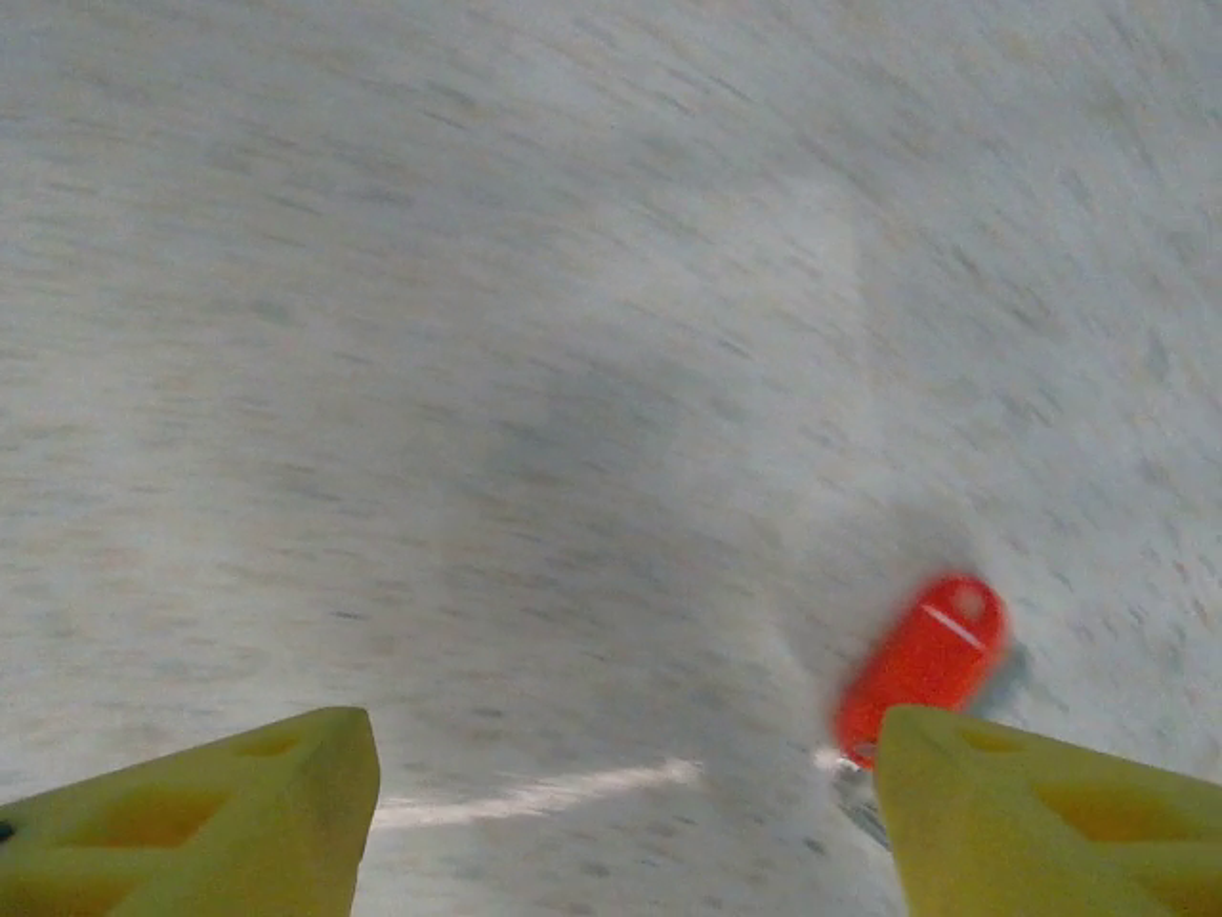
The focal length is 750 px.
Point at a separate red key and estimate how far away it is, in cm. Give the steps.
Location: (928, 661)
Opposite edges: (847, 758), (990, 589)
Apparent size = sqrt((990 - 847)^2 + (758 - 589)^2) = 221 px
True size: about 4.9 cm
Depth = focal length * true size / apparent size = 750 * 4.9 / 221 = 16.6 cm
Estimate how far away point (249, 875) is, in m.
0.066
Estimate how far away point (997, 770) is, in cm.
7.2
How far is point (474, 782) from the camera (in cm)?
16.8
